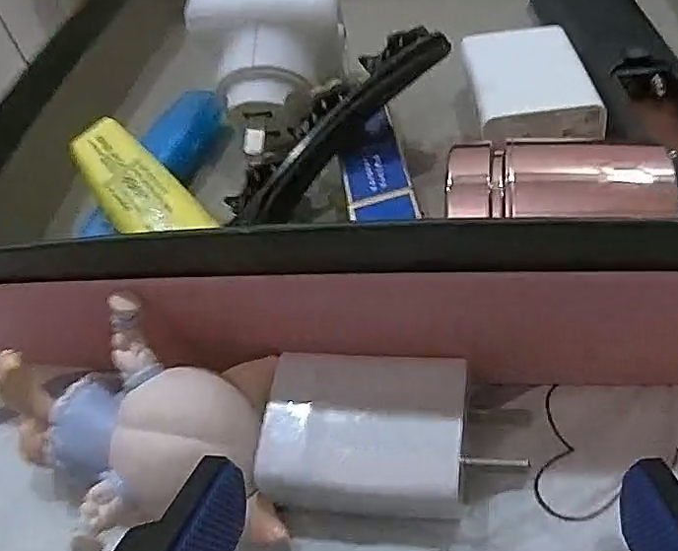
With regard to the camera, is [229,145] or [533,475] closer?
[533,475]

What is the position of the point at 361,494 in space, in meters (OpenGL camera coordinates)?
(0.004, -0.048, -0.127)

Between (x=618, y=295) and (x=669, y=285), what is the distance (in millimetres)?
11

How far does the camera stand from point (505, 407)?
147 millimetres

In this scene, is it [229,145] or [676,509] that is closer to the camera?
[676,509]

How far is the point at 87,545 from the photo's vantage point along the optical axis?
12.2cm

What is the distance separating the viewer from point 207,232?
127mm

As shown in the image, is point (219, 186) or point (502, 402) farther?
point (219, 186)

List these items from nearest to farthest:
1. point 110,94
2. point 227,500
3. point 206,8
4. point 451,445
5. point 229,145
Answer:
point 227,500, point 451,445, point 206,8, point 229,145, point 110,94

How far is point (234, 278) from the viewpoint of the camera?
132 millimetres

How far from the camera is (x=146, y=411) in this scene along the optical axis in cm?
13.5

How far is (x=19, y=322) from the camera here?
172 millimetres

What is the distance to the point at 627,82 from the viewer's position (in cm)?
18.6

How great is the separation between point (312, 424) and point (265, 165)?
0.295 feet

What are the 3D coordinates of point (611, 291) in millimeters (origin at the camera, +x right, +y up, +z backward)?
(54, -3, -113)

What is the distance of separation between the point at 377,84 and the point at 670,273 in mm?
111

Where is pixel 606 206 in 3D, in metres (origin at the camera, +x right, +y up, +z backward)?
(0.055, 0.015, -0.118)

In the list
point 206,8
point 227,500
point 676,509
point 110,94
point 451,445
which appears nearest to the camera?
point 676,509

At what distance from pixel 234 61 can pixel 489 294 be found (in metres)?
0.13

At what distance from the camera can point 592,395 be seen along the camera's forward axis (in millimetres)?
141

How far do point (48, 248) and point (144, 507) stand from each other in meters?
0.07

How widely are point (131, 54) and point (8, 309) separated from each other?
0.17m

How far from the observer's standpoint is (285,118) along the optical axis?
0.21 metres
